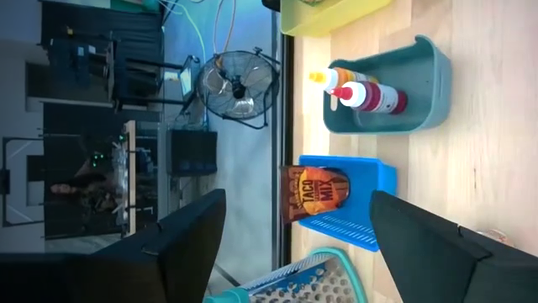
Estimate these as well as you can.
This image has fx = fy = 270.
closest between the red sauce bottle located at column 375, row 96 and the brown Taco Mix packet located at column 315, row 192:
the red sauce bottle
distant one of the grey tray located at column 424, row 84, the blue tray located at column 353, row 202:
the blue tray
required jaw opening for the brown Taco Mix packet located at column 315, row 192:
0.070 m
